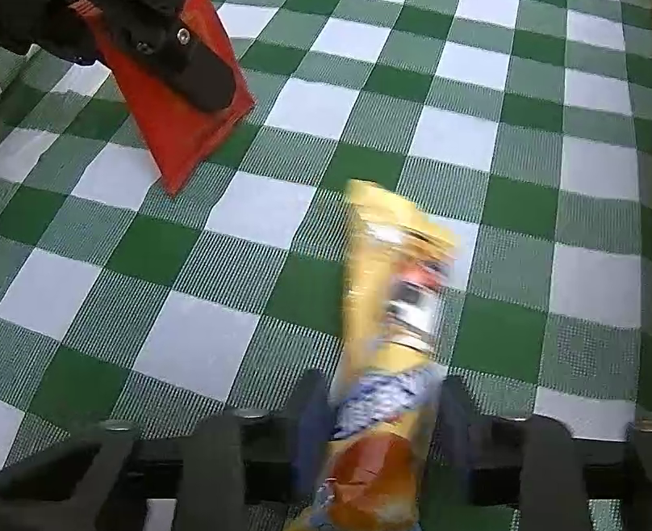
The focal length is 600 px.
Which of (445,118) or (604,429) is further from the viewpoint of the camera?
(445,118)

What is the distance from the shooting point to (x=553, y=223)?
211 mm

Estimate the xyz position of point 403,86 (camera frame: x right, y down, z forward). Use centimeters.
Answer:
(3.4, -8.0, 26.1)

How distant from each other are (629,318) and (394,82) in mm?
147

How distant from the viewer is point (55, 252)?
210mm

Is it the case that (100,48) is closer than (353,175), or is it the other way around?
(100,48)

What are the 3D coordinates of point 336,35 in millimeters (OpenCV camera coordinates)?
(4, -114, 286)

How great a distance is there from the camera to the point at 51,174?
234mm

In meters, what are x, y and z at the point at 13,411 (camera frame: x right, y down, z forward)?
(-0.102, 0.047, 0.173)

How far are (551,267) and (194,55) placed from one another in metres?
0.140

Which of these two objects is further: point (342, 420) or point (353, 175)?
point (353, 175)

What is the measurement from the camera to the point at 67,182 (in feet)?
0.758

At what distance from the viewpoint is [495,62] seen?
0.902 ft

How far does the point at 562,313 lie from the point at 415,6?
0.645 ft

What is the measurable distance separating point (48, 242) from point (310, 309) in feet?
0.345

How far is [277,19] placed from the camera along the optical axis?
0.295 m

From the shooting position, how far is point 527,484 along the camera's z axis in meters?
0.073

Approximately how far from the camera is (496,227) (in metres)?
0.211

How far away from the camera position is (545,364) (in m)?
0.178

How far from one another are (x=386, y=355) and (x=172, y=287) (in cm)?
9.3

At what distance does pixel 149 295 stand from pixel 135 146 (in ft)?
0.250

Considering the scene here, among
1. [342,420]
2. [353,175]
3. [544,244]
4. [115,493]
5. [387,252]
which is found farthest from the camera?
[353,175]

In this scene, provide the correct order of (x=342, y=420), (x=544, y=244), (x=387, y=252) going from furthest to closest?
(x=544, y=244)
(x=387, y=252)
(x=342, y=420)
